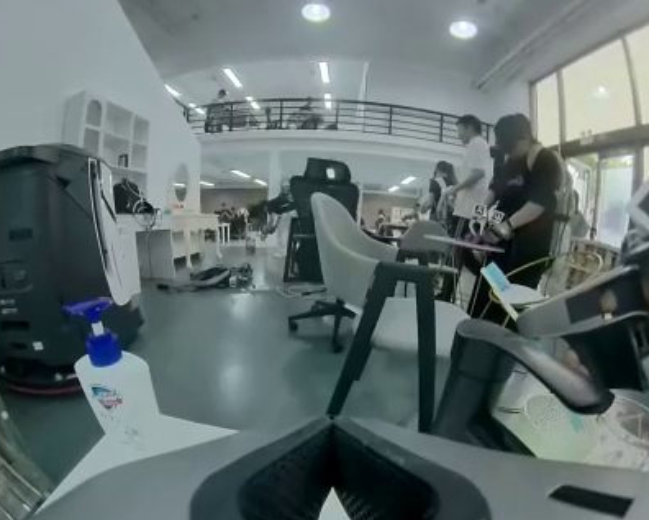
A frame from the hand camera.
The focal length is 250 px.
Operator: How far away from the viewer does point (226, 186) sit? Round it.
Robot: 5.6 meters
Operator: depth of point (205, 371)
Round it.
Robot: 1.0 meters
Operator: Okay, point (451, 132) versus point (136, 181): which one's closer to the camera?
Robot: Point (136, 181)
